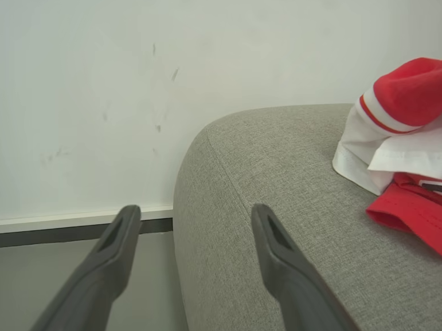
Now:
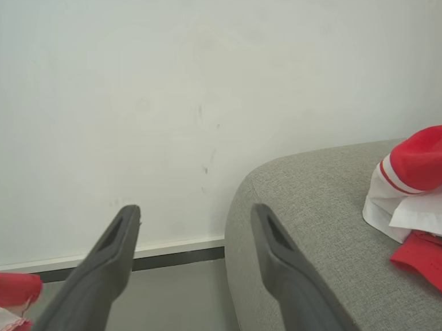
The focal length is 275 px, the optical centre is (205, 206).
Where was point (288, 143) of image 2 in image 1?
[252, 104]
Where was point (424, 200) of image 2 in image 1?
[413, 138]
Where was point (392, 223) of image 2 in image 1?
[372, 166]
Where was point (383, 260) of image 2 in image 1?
[356, 214]
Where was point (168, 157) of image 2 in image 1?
[112, 106]
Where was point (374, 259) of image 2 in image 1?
[345, 212]
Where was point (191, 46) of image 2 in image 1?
out of view
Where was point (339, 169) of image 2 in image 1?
[306, 121]
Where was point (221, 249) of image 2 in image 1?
[170, 220]
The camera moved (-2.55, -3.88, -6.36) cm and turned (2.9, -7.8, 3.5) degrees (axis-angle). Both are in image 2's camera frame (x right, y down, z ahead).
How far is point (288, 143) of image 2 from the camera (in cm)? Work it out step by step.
Match in image 1: (252, 104)
Lens distortion: small
Corrected for the turn = (252, 104) rotated by (-2.9, 7.8, -3.5) degrees = (284, 113)
Shift in y = 113 - 143 = -30 px
Pixels from centre = 113 - 206 = -93 px
Depth = (focal length * move down - pixels from centre * move ahead) / shift = (275 * (-3.88) - (-93) * (-6.36)) / (-30) = (-1067 - 591.48) / (-30) = -1658.48 / (-30) = 55.3 cm
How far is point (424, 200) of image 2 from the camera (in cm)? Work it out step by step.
Match in image 1: (413, 138)
Lens distortion: too large to triangulate
Estimated depth ≈ 21.6 cm
